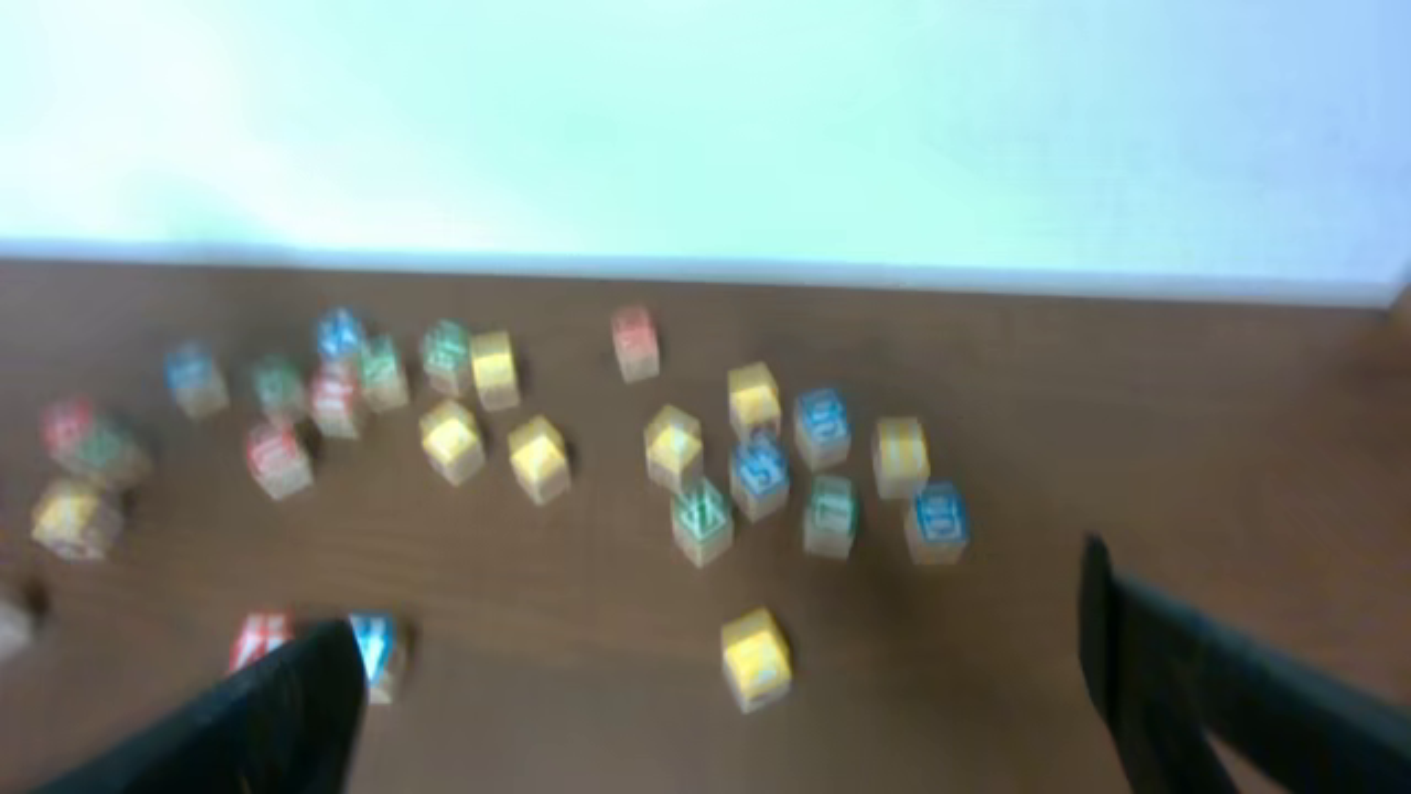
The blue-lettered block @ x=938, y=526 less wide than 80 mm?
Yes.
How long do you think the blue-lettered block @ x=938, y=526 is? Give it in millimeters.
About 55 mm.
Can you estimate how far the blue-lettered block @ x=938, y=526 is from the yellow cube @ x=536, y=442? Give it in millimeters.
About 278 mm.
